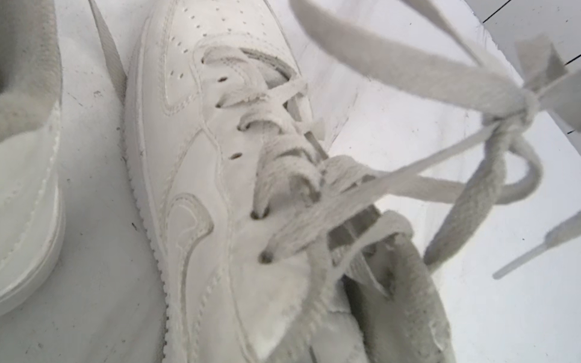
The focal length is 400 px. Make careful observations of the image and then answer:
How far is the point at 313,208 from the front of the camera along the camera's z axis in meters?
0.097

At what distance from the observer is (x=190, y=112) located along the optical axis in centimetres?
13.9

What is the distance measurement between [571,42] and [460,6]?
12.5cm

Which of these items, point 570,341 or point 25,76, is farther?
point 570,341

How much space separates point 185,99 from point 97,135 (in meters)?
0.068

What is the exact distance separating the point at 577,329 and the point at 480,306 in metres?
0.090

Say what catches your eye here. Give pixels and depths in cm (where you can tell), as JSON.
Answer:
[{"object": "white shoe", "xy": [218, 188], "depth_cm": 11.2}, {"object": "lace", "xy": [521, 104]}]

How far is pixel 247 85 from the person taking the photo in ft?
0.476

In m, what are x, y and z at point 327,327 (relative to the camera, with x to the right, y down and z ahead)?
(0.008, 0.034, 0.105)

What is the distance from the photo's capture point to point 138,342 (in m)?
0.163

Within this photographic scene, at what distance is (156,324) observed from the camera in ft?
0.556

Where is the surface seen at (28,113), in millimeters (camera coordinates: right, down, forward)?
(-60, -15, 83)

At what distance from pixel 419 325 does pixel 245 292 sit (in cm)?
4.5

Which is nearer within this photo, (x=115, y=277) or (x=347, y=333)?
(x=347, y=333)

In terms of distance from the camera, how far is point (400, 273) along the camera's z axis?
10.8 centimetres

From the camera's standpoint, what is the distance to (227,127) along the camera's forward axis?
12.9cm

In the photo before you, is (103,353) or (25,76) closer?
(25,76)

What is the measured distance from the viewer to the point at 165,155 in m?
0.136
